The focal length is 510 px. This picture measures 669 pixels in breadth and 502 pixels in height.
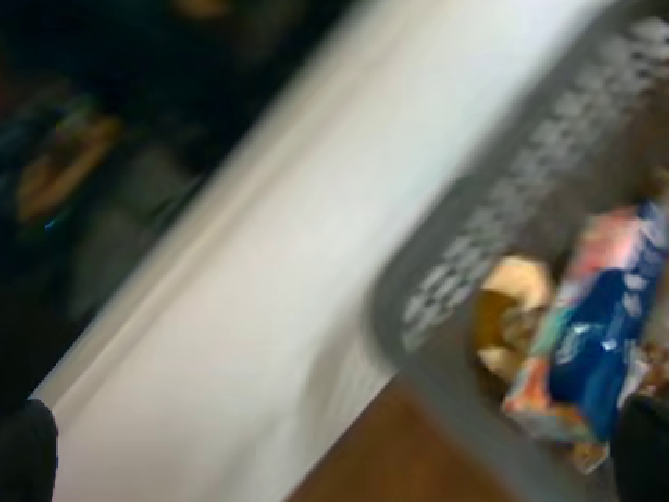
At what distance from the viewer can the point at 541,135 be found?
506 millimetres

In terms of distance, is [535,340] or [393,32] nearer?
[535,340]

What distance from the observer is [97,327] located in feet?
1.810

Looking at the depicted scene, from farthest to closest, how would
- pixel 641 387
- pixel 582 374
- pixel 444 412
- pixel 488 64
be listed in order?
pixel 488 64 → pixel 641 387 → pixel 582 374 → pixel 444 412

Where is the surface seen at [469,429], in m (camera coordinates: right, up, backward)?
(0.098, -0.128, -0.361)

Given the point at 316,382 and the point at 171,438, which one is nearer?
the point at 171,438

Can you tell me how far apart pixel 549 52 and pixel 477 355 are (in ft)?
1.272

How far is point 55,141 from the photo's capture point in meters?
0.536

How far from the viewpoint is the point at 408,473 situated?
26.26 inches

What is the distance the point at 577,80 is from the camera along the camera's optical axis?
0.499 m

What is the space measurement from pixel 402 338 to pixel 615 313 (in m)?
0.194

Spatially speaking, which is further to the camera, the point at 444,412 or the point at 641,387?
the point at 641,387

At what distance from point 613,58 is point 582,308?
262 mm

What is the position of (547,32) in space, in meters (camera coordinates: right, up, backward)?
(0.262, 0.268, -0.606)

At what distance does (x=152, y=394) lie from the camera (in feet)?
1.917

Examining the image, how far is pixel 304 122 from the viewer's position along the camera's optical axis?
53.4 cm

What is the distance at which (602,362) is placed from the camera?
1.350 feet

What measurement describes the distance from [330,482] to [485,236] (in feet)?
1.449

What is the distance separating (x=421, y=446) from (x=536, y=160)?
0.400 meters

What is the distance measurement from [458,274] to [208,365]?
306 millimetres

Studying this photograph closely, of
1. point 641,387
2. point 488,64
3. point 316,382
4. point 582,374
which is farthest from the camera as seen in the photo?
point 316,382

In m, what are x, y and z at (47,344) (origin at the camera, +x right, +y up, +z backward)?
(-0.313, -0.103, -0.568)

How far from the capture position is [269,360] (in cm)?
63.5
